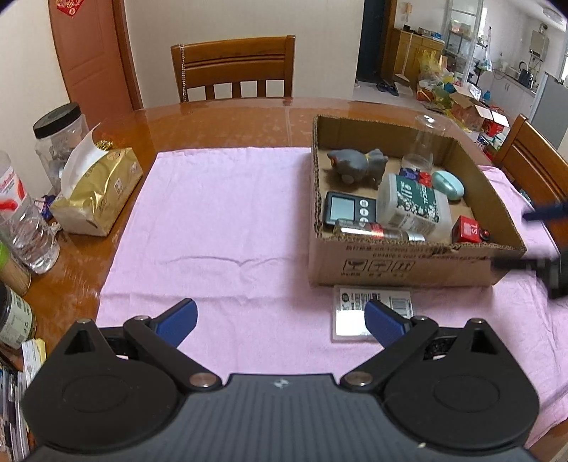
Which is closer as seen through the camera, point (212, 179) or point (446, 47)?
point (212, 179)

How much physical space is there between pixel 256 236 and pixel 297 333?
0.12m

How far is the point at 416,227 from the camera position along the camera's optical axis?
260mm

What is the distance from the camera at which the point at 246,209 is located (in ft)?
1.09

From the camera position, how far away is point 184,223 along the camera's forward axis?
0.32 m

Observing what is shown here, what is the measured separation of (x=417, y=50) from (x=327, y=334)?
13.254 feet

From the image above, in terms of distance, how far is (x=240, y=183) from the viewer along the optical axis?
1.194 ft

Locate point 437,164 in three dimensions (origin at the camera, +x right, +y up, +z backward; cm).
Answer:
(28.0, 13.4, -40.1)

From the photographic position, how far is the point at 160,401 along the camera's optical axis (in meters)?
0.05

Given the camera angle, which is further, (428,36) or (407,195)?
(428,36)

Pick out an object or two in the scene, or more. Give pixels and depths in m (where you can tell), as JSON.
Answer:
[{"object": "clear drinking glass", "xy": [424, 148]}, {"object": "barcode label", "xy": [359, 313]}, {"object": "pink cloth", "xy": [220, 227], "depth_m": 0.312}, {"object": "black-lidded clear jar", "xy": [60, 135]}, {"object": "open brown corrugated cardboard box", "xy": [401, 270], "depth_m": 0.234}, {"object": "small red toy car", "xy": [469, 230], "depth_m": 0.263}]

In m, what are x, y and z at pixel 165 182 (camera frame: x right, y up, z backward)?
(-0.174, 0.085, -0.367)

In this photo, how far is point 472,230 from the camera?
263mm

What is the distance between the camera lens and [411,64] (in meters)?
2.80

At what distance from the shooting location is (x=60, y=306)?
234mm

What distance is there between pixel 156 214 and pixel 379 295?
11.41 inches

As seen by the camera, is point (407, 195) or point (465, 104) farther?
point (465, 104)

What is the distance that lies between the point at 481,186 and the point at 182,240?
0.41 metres
